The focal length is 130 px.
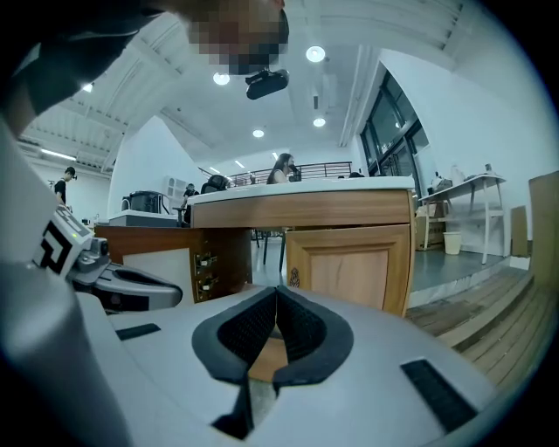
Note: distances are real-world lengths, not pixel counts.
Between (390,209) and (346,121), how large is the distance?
6.182 meters

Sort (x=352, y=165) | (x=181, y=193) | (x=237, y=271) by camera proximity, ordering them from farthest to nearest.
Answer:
(x=352, y=165)
(x=181, y=193)
(x=237, y=271)

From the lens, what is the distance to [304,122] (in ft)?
16.432

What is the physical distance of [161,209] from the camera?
184.0cm

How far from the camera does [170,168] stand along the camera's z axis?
2930mm

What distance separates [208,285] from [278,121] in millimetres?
6473

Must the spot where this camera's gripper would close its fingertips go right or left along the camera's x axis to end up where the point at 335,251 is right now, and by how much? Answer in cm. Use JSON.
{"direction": "right", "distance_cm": 12.1}

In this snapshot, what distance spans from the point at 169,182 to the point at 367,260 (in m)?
4.280

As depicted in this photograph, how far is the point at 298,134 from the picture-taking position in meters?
5.761

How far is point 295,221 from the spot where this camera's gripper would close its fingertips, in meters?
0.178

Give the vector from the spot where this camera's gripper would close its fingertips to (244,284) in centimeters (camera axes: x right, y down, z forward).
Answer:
(-16.5, 26.1, 47.0)

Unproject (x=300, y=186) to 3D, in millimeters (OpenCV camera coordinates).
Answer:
(44, -68, 270)

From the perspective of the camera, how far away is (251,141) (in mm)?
6250

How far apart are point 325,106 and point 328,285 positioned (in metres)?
6.104

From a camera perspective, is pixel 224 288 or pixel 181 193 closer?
pixel 224 288

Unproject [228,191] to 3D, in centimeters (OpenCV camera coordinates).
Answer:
(-13.1, -6.9, 31.6)

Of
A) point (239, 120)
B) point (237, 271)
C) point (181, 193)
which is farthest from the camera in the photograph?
point (239, 120)

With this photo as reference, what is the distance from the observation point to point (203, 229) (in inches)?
14.34

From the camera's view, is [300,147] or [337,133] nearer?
[337,133]

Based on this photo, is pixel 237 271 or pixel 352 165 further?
pixel 352 165

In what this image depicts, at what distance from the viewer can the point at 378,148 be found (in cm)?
364.4

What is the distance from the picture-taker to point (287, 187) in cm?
27.8

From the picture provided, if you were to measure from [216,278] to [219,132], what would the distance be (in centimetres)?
725.4

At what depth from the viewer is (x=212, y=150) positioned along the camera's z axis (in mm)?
6729

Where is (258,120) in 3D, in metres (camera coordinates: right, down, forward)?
(-0.962, -4.327, 4.900)

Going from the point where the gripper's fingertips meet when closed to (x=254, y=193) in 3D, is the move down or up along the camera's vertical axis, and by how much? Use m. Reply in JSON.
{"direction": "up", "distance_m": 0.112}

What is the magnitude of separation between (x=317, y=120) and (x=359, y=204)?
615.9 cm
